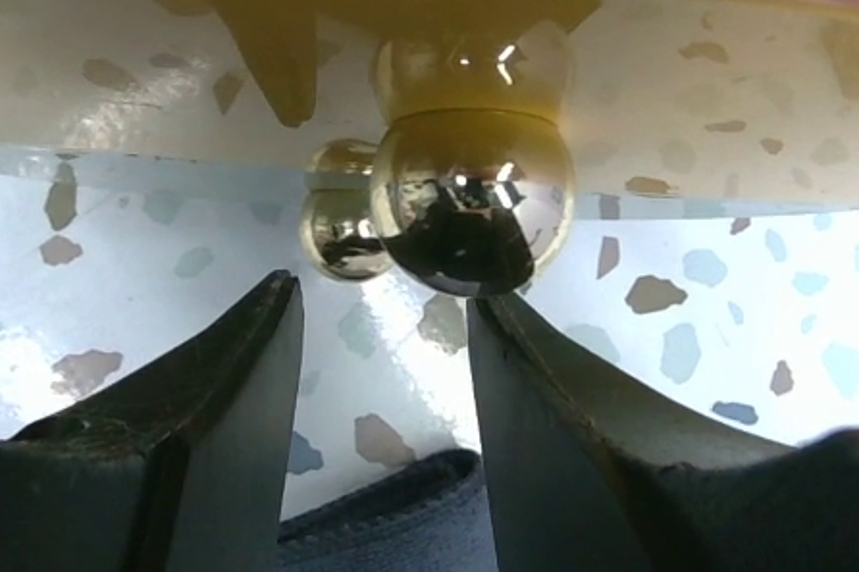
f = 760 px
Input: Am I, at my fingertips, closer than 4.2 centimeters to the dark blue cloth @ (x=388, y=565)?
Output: No.
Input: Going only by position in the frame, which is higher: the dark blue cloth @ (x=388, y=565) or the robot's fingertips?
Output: The robot's fingertips.
